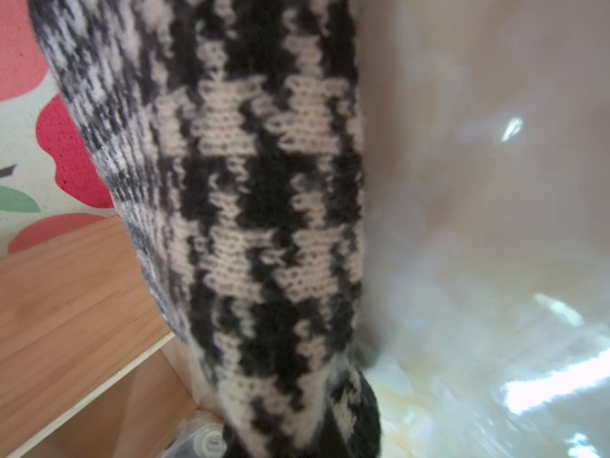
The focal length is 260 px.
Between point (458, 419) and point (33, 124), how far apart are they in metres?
0.447

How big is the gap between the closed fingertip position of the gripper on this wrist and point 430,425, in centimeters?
7.8

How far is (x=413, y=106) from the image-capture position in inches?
3.02

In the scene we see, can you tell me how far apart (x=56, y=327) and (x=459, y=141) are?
1.167ft

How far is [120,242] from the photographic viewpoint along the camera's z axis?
32.4 centimetres

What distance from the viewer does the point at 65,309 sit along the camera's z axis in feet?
0.827

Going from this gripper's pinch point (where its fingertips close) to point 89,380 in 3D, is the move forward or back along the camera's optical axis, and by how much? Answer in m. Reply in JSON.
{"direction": "forward", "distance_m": 0.125}

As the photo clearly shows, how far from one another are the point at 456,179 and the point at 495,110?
1.8 cm

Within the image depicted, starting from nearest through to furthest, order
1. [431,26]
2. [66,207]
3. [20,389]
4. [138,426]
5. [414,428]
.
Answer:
[431,26] < [414,428] < [20,389] < [66,207] < [138,426]

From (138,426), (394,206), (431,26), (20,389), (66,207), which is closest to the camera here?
(431,26)

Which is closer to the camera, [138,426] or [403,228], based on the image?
[403,228]

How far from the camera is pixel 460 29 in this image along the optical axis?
0.064 metres

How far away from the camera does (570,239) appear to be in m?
0.069

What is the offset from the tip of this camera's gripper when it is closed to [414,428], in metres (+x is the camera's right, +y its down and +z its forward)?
(0.060, 0.041, 0.035)

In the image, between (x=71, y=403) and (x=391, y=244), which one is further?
(x=71, y=403)

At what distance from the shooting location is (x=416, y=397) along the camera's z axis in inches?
4.79

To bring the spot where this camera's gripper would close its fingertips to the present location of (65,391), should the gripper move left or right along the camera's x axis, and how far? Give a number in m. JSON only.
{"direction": "left", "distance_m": 0.204}

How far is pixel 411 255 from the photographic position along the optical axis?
0.096 metres

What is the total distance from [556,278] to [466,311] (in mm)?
26

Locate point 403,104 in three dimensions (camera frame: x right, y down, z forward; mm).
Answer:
(29, -34, 78)

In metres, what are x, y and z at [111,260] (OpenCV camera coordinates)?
(-0.245, 0.037, 0.304)

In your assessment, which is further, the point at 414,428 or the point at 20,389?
the point at 20,389

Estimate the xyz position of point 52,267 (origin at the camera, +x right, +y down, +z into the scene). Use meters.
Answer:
(-0.297, 0.042, 0.276)

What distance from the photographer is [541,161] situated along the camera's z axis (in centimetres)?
6.6

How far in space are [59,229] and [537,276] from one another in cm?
51.1

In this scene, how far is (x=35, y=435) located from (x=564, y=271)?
337 mm

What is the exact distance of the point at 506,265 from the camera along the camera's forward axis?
79 millimetres
